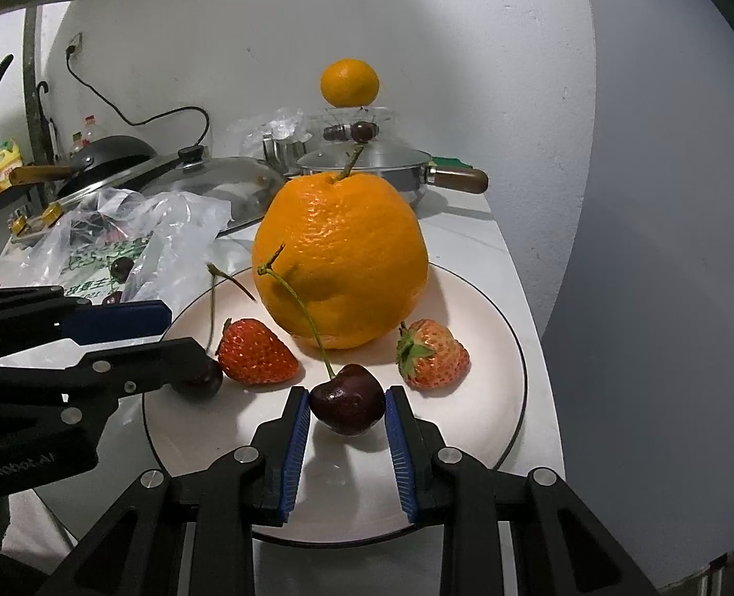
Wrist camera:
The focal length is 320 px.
### Find the distance between pixel (443,415) and pixel (399,129). (in cm) Tell me briefly.
Just about 58.9 cm.

### Is pixel (378,195) nearer than 21 cm to the camera or not?
yep

### Any idea how far pixel (497,128) is from pixel (274,329), in cm? Answer in a sentence.
I get 58.4 cm.

### What is the distance between the camera and pixel (274,329), in cm? Answer in a sentence.
That's 19.2 cm.

### Distance of pixel (559,183) relative to pixel (378,195), in cm? Answer in a sentence.
I'd say 61.1 cm.

### which one closer to camera, pixel (443,415) or pixel (559,183)? Answer in a sentence.
Pixel (443,415) sits closer.

### pixel (399,129) further than 110 cm from cam
nope

